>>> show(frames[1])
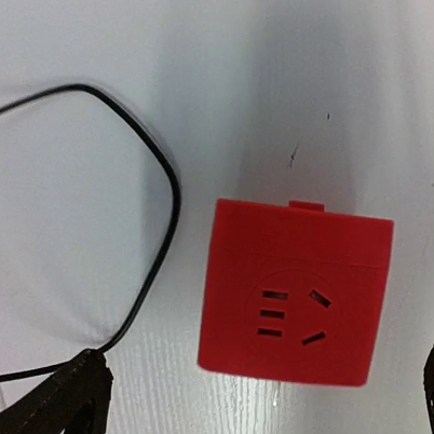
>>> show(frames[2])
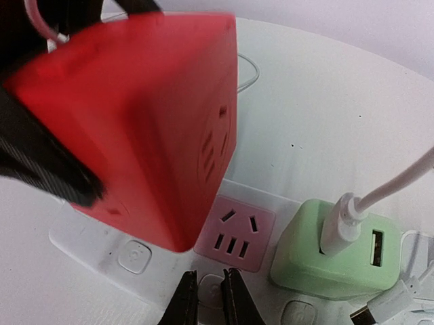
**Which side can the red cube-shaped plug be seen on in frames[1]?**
right

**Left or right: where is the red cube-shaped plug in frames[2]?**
left

